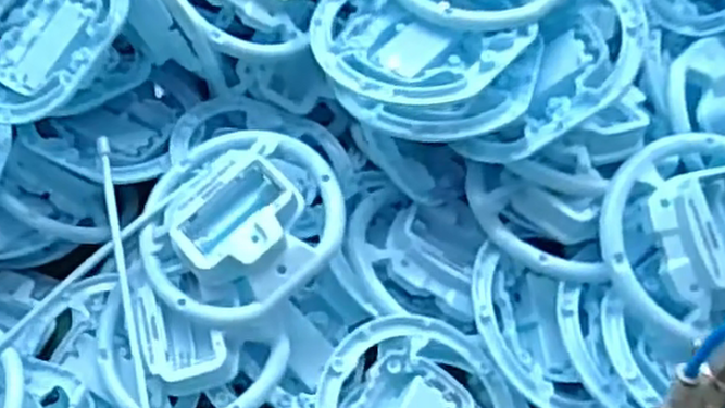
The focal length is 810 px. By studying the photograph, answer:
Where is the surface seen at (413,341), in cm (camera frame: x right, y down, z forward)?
(2.4, 6.6, 39.6)

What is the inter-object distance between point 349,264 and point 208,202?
0.082 m

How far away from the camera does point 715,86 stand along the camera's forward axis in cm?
46.2

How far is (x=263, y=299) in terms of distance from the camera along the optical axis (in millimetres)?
382

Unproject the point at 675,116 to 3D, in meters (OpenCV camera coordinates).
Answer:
(0.155, -0.042, 0.450)

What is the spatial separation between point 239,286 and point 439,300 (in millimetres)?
104

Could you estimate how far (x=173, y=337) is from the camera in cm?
39.5

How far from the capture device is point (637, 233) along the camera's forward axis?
419 millimetres

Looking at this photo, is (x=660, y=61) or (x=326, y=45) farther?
(x=660, y=61)

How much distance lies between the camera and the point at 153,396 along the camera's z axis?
0.384 m

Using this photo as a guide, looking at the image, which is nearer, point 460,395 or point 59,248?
point 460,395

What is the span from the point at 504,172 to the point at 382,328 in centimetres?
11.0

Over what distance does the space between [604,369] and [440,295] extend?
8.3 cm

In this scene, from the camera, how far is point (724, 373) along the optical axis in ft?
0.953

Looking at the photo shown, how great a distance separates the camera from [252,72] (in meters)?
0.486

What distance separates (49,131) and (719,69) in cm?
36.1

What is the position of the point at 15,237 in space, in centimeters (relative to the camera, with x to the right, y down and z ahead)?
(-19.6, 1.8, 44.0)

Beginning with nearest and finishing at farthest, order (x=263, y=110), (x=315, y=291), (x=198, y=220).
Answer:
(x=198, y=220) → (x=315, y=291) → (x=263, y=110)

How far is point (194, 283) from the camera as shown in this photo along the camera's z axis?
406 millimetres

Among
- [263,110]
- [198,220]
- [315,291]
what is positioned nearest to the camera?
[198,220]

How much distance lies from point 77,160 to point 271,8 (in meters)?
0.134

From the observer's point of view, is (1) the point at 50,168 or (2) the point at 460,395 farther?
(1) the point at 50,168

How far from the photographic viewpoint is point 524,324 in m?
0.432
